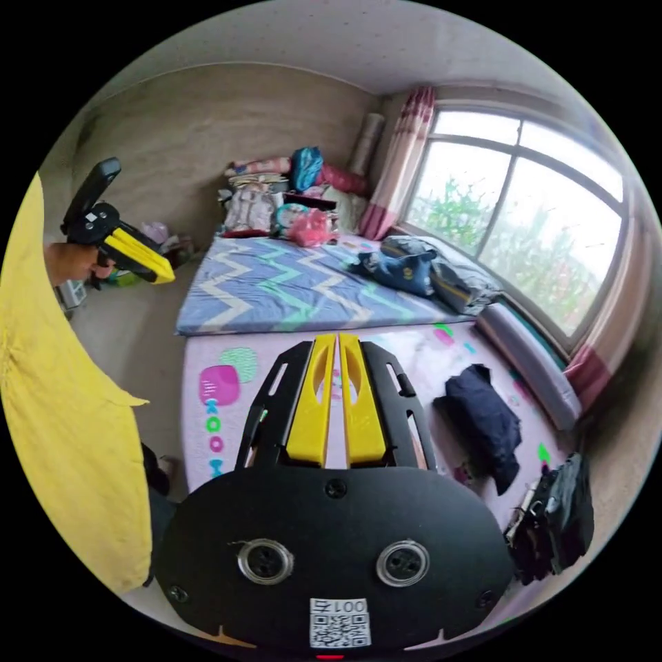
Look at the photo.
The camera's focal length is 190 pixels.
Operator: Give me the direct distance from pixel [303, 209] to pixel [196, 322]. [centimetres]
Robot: approximately 149 centimetres
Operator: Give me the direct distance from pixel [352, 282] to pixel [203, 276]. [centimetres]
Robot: approximately 85 centimetres
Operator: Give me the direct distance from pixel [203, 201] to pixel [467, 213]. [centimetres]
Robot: approximately 322 centimetres
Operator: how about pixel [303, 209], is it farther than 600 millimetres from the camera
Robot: yes
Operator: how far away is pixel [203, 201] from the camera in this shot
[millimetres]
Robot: approximately 1809 millimetres
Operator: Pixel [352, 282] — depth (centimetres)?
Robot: approximately 116 centimetres
